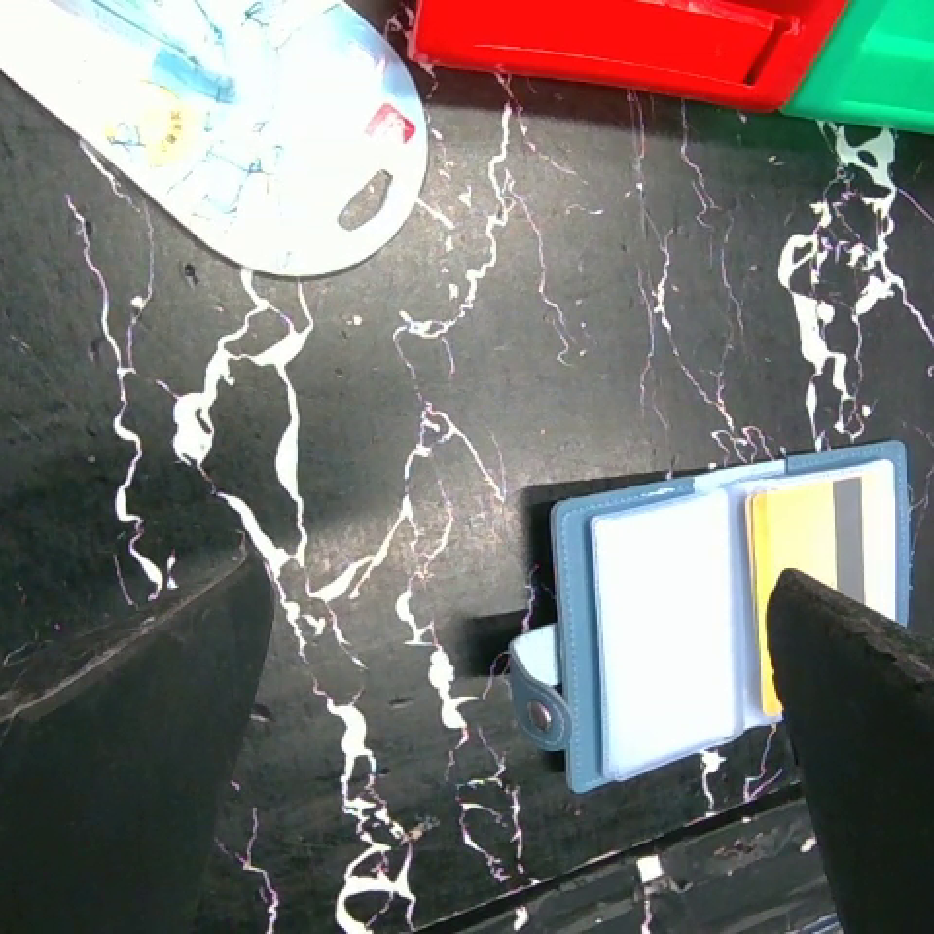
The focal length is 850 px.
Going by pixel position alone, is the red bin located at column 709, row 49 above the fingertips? Yes
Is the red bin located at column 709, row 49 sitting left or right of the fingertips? Right
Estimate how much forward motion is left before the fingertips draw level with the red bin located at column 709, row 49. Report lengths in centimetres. 16.8 cm
